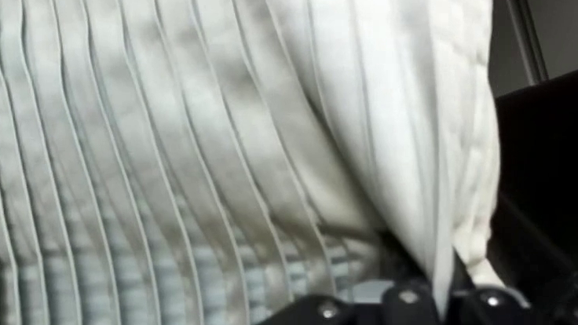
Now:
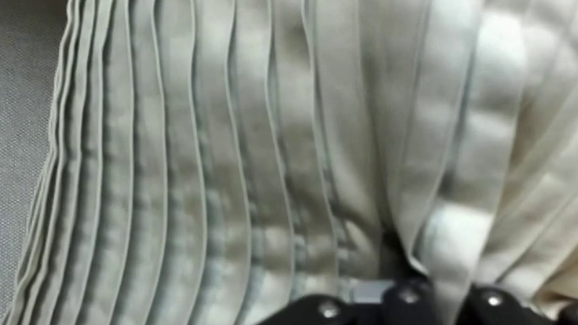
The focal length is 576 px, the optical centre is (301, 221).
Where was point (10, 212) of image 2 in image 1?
out of view
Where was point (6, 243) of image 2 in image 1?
out of view
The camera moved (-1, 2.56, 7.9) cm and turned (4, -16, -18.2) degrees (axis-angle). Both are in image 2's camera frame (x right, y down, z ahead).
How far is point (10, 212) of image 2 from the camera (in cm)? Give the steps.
In image 1: out of view, so can't triangulate
Estimated depth ≈ 29.9 cm
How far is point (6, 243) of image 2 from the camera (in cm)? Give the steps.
In image 1: out of view, so can't triangulate
Estimated depth ≈ 29.6 cm
